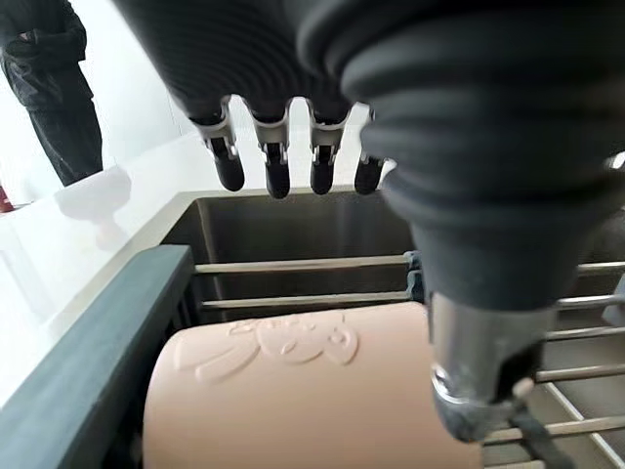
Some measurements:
* **the surface at (83, 318)/the surface at (438, 357) closer to camera:** the surface at (438, 357)
* **the surface at (206, 52)/the surface at (603, 173) closer to camera:** the surface at (603, 173)
* **the surface at (219, 346)/the surface at (183, 258) closer to camera:** the surface at (219, 346)
* **the surface at (95, 350) depth from viewpoint:** 4.1 inches
